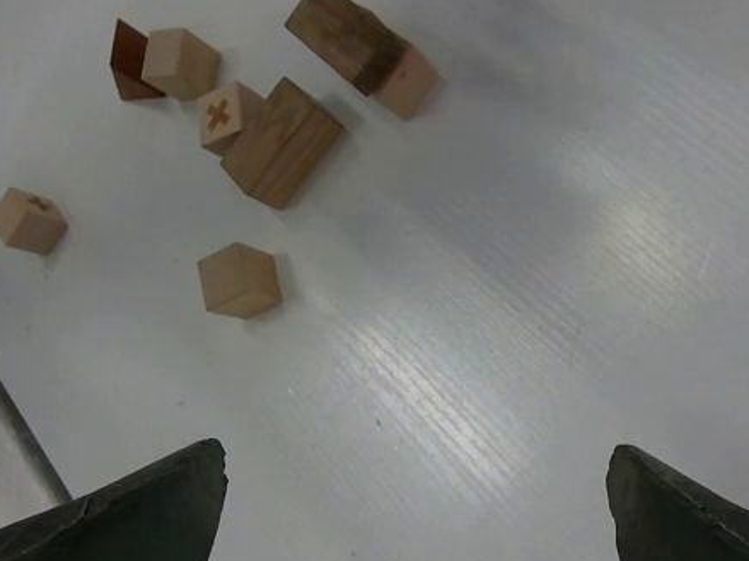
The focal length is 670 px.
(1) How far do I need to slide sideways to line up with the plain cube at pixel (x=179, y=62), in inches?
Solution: 5.8 in to the left
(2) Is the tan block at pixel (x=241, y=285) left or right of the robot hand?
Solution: left
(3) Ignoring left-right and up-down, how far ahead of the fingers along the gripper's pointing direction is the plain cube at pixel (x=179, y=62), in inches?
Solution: 12.0 in
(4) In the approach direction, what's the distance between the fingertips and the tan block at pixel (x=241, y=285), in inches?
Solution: 7.0 in
